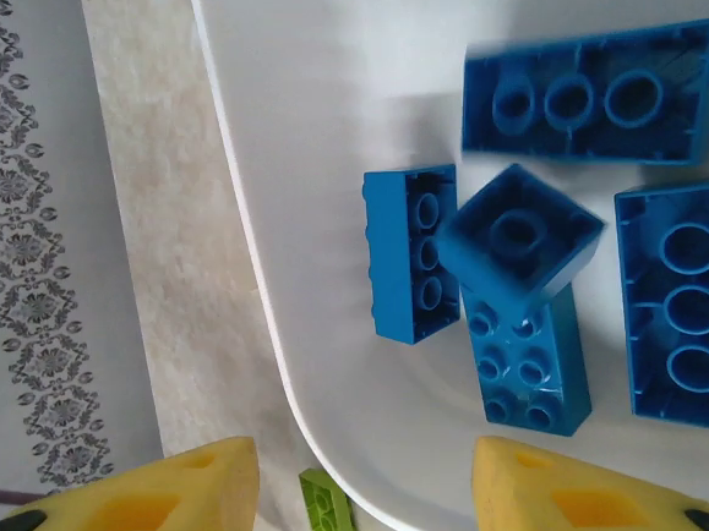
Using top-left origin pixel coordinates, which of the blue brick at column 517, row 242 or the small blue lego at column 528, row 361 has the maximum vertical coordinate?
the small blue lego

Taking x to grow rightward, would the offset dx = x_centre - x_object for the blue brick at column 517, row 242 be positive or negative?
negative

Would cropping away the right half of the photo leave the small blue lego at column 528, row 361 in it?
no

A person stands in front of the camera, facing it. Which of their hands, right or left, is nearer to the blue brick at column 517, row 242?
left

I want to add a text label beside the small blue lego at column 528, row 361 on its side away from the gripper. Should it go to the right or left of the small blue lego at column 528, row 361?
right

